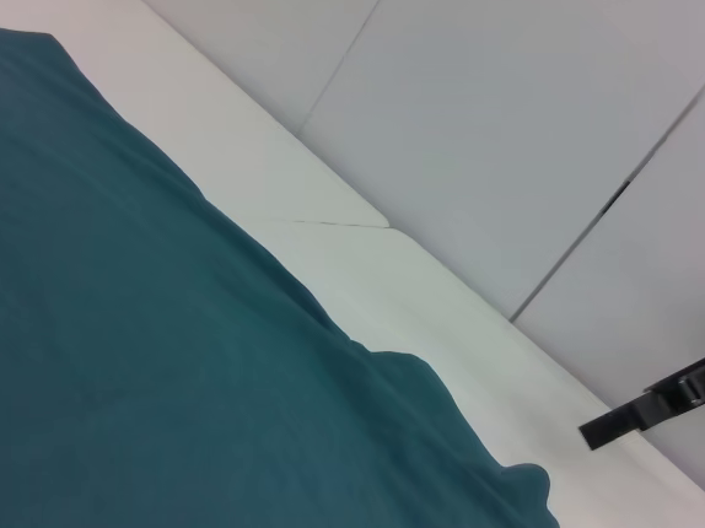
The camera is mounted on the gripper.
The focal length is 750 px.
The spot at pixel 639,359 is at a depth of 82.6 cm.
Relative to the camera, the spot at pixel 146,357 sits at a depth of 40.1 cm.
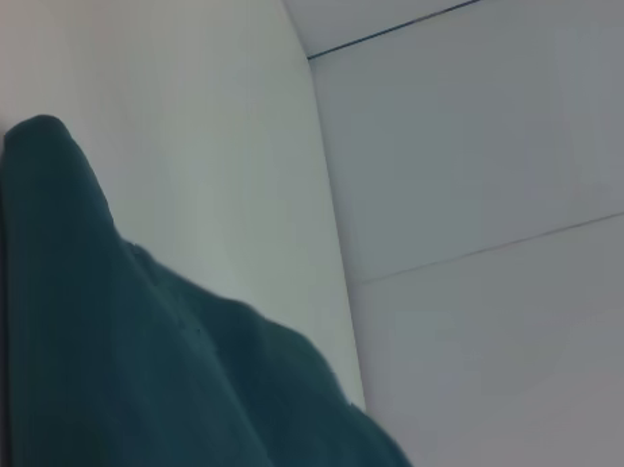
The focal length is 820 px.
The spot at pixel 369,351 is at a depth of 100.2 cm.
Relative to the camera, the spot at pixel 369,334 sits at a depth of 101.4 cm.
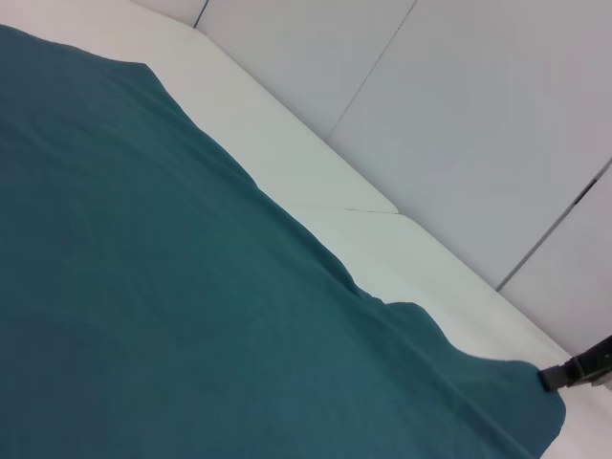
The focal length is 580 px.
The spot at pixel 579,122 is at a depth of 79.0 cm.
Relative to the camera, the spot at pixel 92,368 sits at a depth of 29.9 cm.
